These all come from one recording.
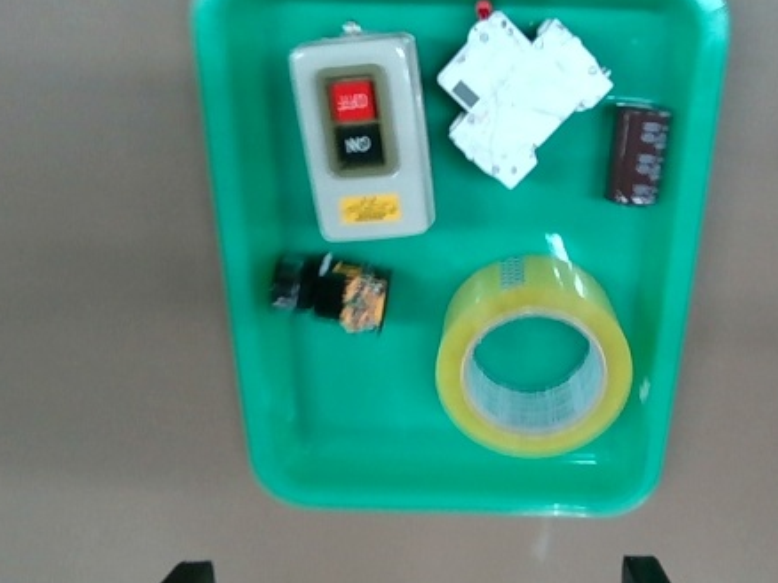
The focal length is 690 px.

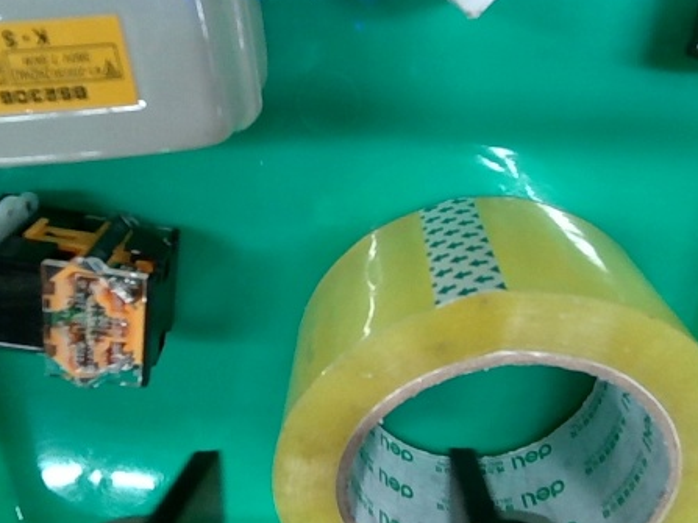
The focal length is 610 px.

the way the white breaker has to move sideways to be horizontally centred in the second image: right.
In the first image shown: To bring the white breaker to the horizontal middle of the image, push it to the left.
